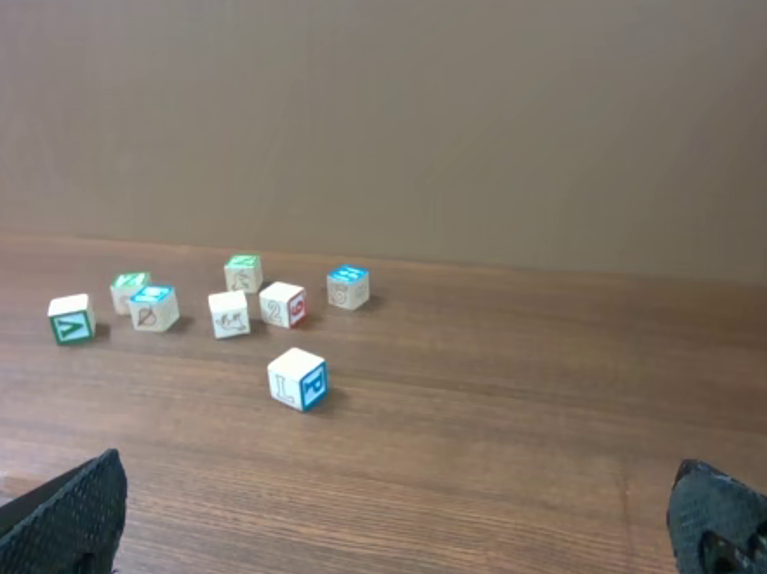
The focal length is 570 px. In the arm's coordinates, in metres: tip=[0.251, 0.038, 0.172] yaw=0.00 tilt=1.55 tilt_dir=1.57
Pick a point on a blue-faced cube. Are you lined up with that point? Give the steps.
Blue-faced cube: pixel (296, 369)
Spot straight below the gripper: below the picture
Gap right in the picture ≈ -0.072 m
Gap up in the picture ≈ 0.262 m
Picture right, in the arm's axes = (cos(yaw), sin(yaw)) = (cos(0.00), sin(0.00)) = (1.000, 0.000)
Picture up, in the arm's axes = (-sin(yaw), cos(yaw)) = (0.000, 1.000)
Move = gap right × picture right + gap up × picture up = -0.072 × (1.000, 0.000) + 0.262 × (0.000, 1.000) = (-0.072, 0.262) m
New position = tip + move = (0.251, 0.038) + (-0.072, 0.262) = (0.179, 0.300) m
Length of the move = √((-0.072)² + 0.262²) = 0.272 m
Lined up (within 0.02 m)? 0.272 ≥ 0.02, so no
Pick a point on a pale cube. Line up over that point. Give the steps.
Pale cube: pixel (286, 296)
Spot straight below the gripper: below the picture
Gap right in the picture ≈ -0.101 m
Gap up in the picture ≈ 0.376 m
Picture right, in the arm's axes = (cos(yaw), sin(yaw)) = (cos(0.00), sin(0.00)) = (1.000, 0.000)
Picture up, in the arm's axes = (-sin(yaw), cos(yaw)) = (0.000, 1.000)
Move = gap right × picture right + gap up × picture up = -0.101 × (1.000, 0.000) + 0.376 × (0.000, 1.000) = (-0.101, 0.376) m
New position = tip + move = (0.251, 0.038) + (-0.101, 0.376) = (0.150, 0.414) m
Length of the move = √((-0.101)² + 0.376²) = 0.389 m
Lined up to begin with (within 0.02 m)? 0.389 ≥ 0.02, so no
